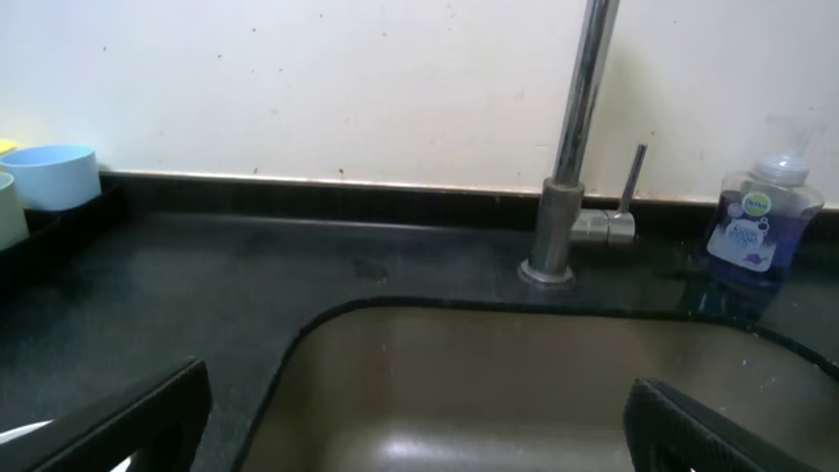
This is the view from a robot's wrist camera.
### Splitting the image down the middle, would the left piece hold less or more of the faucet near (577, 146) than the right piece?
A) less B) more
A) less

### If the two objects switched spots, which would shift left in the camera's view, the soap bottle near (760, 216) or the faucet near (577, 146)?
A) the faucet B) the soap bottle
B) the soap bottle

